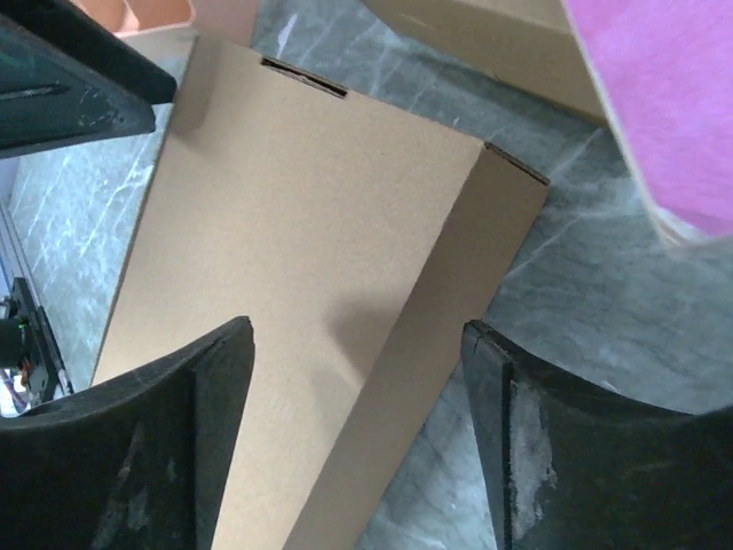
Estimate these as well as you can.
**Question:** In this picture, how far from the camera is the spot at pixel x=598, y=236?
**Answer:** It's 0.165 metres away.

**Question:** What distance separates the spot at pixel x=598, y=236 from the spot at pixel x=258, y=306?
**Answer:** The distance is about 0.135 metres.

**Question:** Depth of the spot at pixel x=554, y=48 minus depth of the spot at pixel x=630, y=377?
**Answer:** Roughly -0.028 metres.

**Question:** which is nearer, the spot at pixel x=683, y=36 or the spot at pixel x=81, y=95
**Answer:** I'd say the spot at pixel x=683, y=36.

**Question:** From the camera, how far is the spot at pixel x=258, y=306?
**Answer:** That's 0.187 metres.

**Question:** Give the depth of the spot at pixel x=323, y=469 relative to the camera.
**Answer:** Around 0.163 metres.

